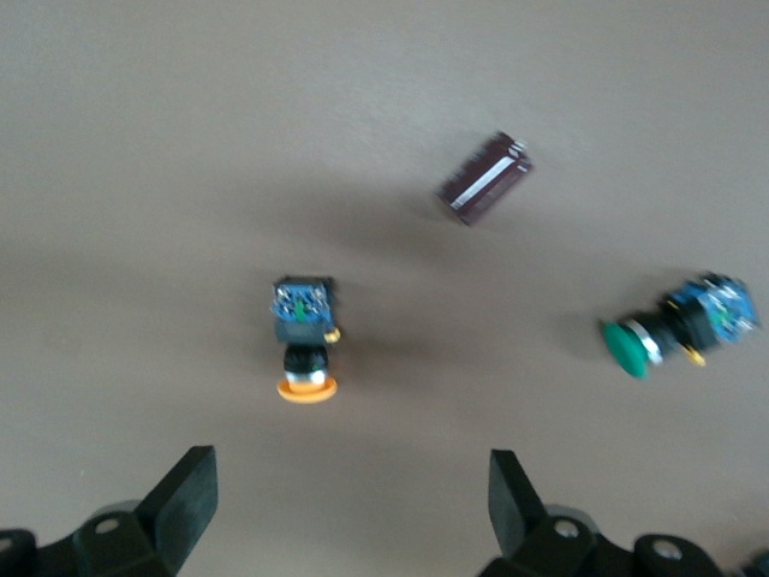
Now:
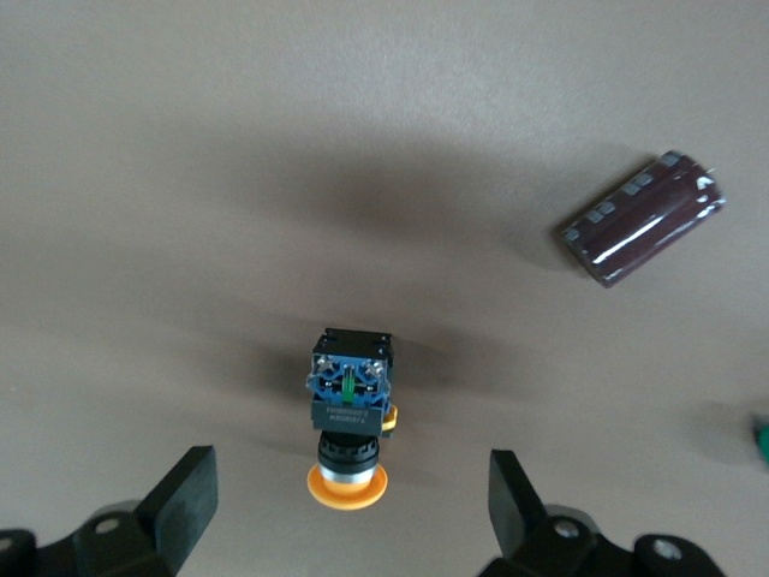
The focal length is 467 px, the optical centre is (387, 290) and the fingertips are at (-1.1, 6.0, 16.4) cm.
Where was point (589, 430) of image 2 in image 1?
[483, 341]
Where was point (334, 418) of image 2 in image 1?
[291, 332]
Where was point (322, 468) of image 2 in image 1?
[287, 374]
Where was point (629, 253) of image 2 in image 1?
[477, 201]
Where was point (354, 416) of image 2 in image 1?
[304, 330]
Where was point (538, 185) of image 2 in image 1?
[421, 162]
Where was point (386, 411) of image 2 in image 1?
[327, 327]
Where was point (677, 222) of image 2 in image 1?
[504, 178]
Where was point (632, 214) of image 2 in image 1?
[475, 175]
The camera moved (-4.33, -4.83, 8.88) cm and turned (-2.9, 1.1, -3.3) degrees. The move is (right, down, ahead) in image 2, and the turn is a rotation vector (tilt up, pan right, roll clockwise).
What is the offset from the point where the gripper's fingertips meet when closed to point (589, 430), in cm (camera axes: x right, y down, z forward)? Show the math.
Same point in image 1: (483, 341)
Lens distortion: small
With the camera's turn undone = (483, 341) rotated by (2.9, -1.1, 3.3) degrees = (471, 322)
Shift in x = 471 - 589 = -118 px
Pixels from centre = 471 - 387 = 84 px
Depth = (focal length * move right - pixels from centre * move ahead) / shift = (467 * (-4.33) - 84 * 8.88) / (-118) = (-2022.11 - 745.92) / (-118) = -2768.03 / (-118) = 23.5 cm
Right of the camera = (x - centre x) * depth / focal length = (589 - 387) * 23.5 / 467 = 10.2 cm
Down from the camera = (y - centre y) * depth / focal length = (430 - 290) * 23.5 / 467 = 7.0 cm
Offset = (right, down, depth) - fingertips = (10.2, 7.0, 23.5) - (-1.1, 6.0, 16.4) = (11.3, 1.0, 7.1) cm
If I closed now, would that point be between the fingertips? no
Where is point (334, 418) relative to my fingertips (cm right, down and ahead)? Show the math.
Same point in image 1: (291, 332)
Lens distortion: small
With the camera's turn undone = (291, 332) rotated by (2.9, -1.1, 3.3) degrees = (280, 303)
Shift in y = 303 - 418 = -115 px
Pixels from centre = 303 - 290 = 13 px
Depth = (focal length * move down - pixels from centre * move ahead) / shift = (467 * (-4.83) - 13 * 8.88) / (-115) = (-2255.61 - 115.44) / (-115) = -2371.05 / (-115) = 20.6 cm
Right of the camera = (x - centre x) * depth / focal length = (334 - 387) * 20.6 / 467 = -2.3 cm
Down from the camera = (y - centre y) * depth / focal length = (418 - 290) * 20.6 / 467 = 5.6 cm
Offset = (right, down, depth) - fingertips = (-2.3, 5.6, 20.6) - (-1.1, 6.0, 16.4) = (-1.2, -0.4, 4.2) cm
If I closed now, would that point be between the fingertips? no
